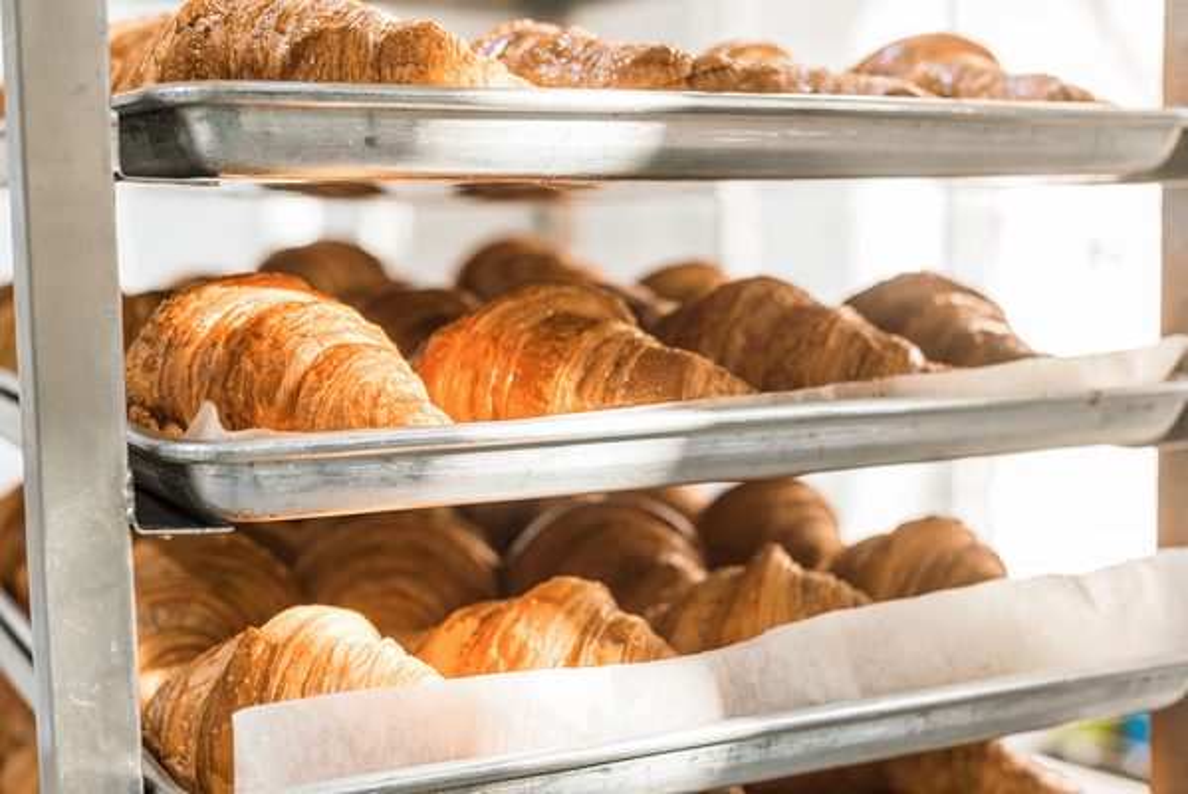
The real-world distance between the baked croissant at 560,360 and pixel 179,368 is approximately 14 cm.
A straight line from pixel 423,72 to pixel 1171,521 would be 38 cm long.
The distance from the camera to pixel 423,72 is 58 cm.
